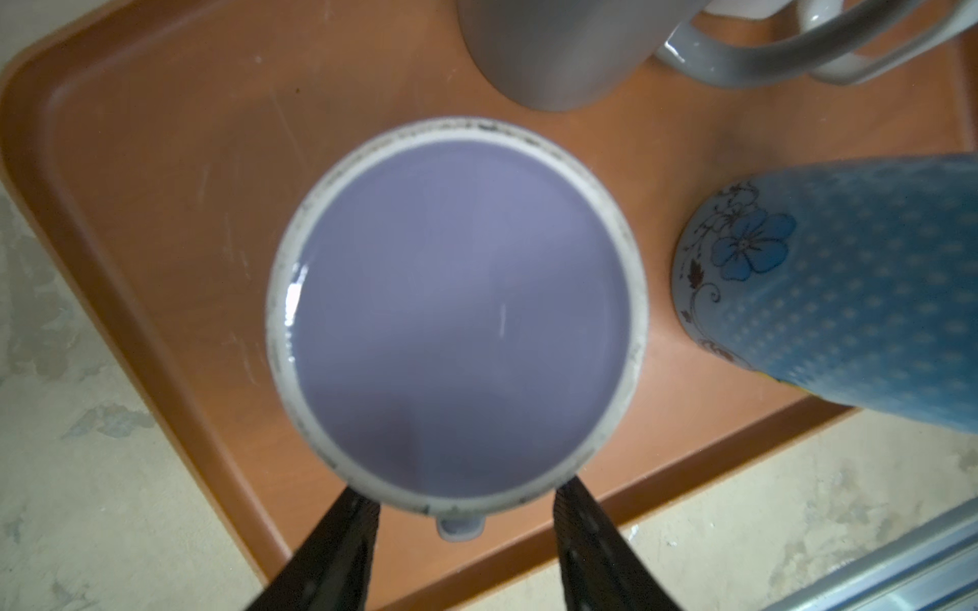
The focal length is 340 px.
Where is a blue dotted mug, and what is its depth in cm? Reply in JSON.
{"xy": [826, 261], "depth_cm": 9.7}
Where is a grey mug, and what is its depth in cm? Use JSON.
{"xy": [555, 52], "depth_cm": 10.3}
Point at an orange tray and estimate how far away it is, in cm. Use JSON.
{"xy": [181, 113], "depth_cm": 13.6}
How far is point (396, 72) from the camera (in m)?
0.138
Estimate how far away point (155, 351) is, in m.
0.147
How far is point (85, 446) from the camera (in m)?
0.157
